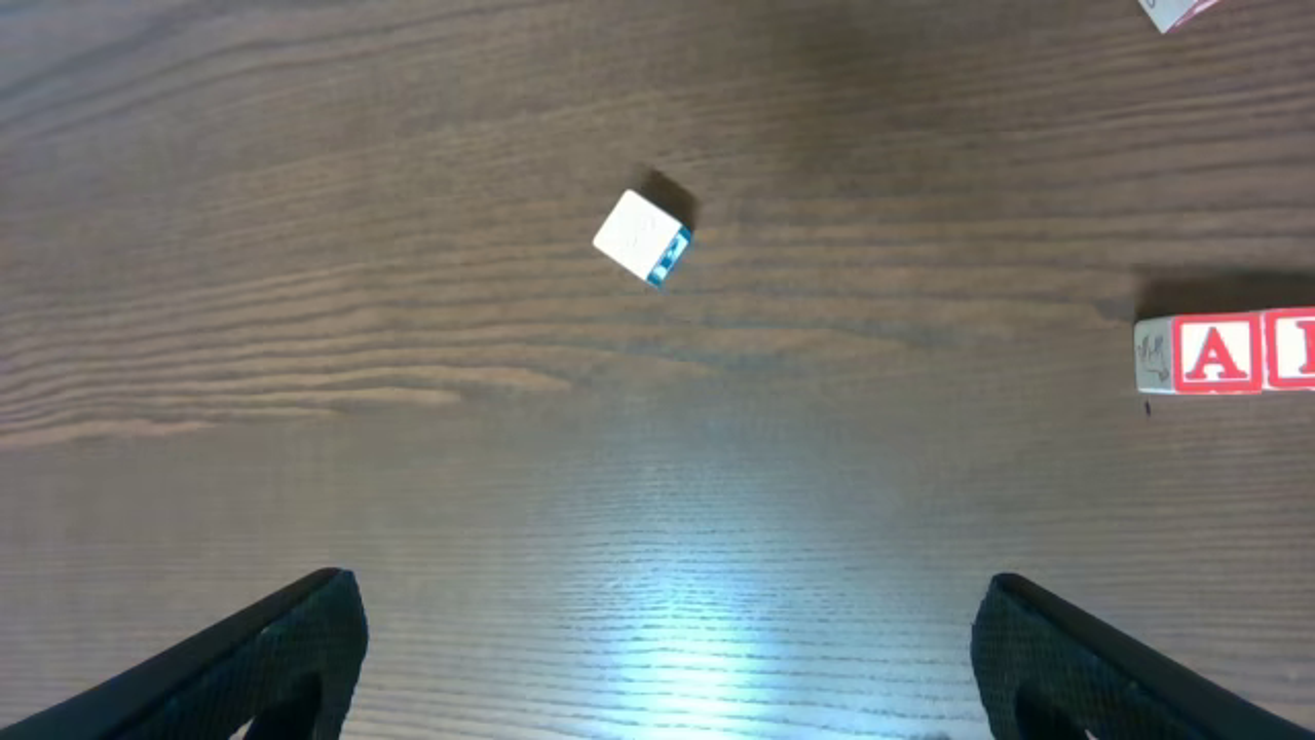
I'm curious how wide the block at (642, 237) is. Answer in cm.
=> 3.7 cm
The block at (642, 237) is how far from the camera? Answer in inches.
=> 11.7 in
